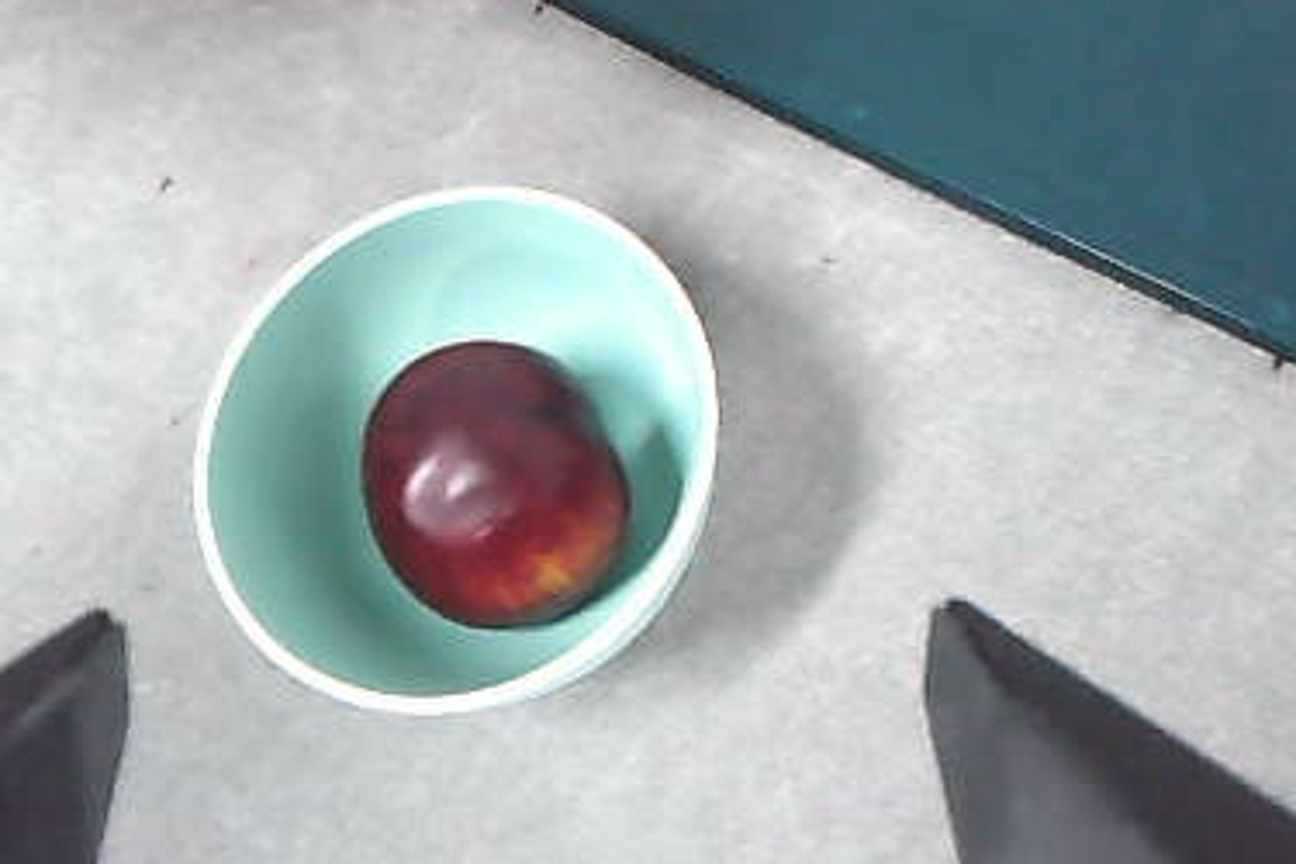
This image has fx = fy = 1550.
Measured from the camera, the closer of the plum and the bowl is the plum.
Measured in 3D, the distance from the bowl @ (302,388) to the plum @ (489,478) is 7.8 cm.
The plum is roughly 5.5 cm across.
